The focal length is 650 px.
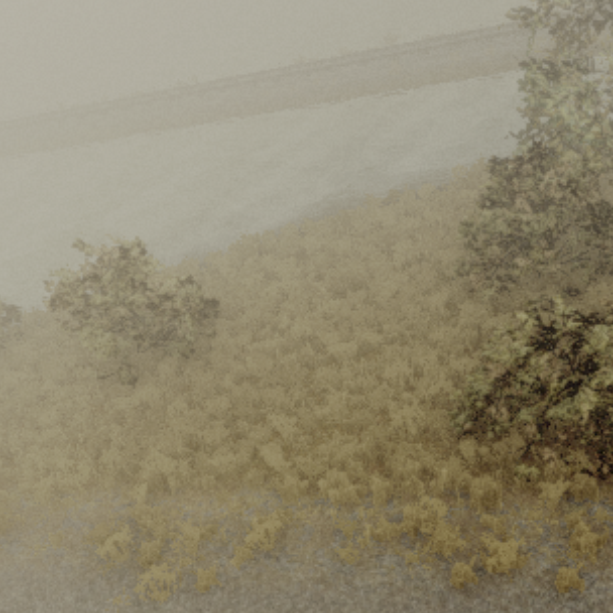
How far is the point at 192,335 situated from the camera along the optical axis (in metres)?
14.6

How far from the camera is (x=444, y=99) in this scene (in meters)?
28.7

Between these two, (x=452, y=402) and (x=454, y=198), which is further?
(x=454, y=198)

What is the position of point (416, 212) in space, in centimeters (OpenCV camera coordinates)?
(303, -257, 1904)

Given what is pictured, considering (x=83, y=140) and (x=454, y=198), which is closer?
(x=454, y=198)

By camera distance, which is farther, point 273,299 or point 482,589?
point 273,299

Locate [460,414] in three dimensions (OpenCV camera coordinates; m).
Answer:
(2.78, 2.02, 11.96)

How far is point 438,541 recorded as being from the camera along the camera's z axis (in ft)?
30.5

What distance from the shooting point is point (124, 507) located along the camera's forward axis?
36.7 ft

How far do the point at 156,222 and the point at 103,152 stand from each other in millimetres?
11936

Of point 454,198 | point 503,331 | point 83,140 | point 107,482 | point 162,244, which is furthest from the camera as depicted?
point 83,140

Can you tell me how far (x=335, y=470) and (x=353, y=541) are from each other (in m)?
1.30

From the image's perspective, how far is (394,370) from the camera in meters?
12.7

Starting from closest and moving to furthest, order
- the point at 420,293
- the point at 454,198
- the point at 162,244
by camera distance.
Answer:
1. the point at 420,293
2. the point at 454,198
3. the point at 162,244

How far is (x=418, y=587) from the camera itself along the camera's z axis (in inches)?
351

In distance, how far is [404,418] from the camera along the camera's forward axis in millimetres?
11863

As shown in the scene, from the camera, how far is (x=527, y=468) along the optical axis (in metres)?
10.2

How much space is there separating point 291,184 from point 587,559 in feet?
57.4

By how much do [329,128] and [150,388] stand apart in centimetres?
1845
